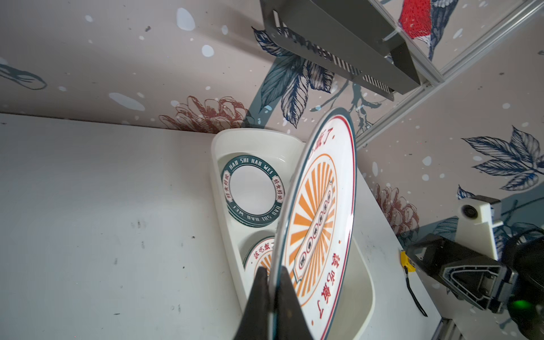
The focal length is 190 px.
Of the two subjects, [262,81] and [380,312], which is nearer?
[262,81]

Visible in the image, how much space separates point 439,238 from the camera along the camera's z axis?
0.324 m

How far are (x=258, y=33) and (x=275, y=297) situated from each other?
43.5cm

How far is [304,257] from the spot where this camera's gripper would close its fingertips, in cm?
5.8

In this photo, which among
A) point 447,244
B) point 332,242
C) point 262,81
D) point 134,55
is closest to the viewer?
point 332,242

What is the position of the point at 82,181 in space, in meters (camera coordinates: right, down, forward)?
(-0.328, 0.026, 0.332)

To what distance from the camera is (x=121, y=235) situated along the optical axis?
12.77 inches

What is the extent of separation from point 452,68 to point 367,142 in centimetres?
38.4

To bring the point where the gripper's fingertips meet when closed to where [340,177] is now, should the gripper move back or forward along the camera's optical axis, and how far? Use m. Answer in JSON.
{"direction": "forward", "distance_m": 0.100}

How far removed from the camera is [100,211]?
32.5cm

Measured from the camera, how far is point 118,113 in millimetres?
414

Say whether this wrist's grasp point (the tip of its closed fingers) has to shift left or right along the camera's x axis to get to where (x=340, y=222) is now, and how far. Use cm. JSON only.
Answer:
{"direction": "right", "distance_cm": 7.9}

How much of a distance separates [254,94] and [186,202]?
0.305m

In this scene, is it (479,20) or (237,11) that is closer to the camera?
(237,11)

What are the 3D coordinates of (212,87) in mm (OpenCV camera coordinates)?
(-138, -174, 451)

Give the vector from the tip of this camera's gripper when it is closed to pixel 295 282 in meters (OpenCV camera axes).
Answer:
(0.017, 0.027, 0.039)

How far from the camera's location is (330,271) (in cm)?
19.4

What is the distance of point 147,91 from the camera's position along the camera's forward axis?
0.402 m

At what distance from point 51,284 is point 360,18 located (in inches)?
25.66

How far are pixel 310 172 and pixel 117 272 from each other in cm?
34.8

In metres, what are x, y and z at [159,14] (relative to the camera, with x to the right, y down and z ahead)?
(-0.179, -0.229, 0.308)

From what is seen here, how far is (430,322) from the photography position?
24.83 inches

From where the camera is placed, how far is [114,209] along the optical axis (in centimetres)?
33.8

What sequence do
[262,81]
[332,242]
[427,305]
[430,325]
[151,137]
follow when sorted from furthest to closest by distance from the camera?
[427,305]
[430,325]
[262,81]
[151,137]
[332,242]

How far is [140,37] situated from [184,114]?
0.178 meters

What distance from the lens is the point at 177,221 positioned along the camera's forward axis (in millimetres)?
380

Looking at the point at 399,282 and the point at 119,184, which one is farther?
the point at 399,282
